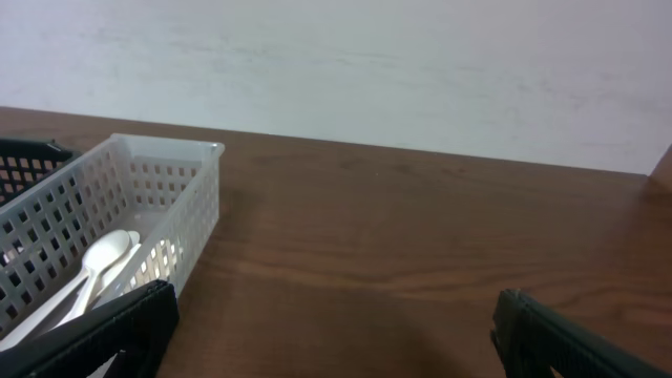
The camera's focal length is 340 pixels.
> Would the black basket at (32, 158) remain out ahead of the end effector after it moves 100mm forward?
yep
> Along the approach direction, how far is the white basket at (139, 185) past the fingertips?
27.2cm
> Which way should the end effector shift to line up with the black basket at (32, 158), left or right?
left
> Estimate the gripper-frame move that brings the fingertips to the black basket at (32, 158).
left by 29.6cm, down by 3.9cm and forward by 23.8cm
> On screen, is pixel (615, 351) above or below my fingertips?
below
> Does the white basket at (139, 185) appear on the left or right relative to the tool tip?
left
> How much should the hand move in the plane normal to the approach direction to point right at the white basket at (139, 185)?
left by 21.9cm and down by 8.4cm
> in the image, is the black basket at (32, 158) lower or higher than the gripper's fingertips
higher
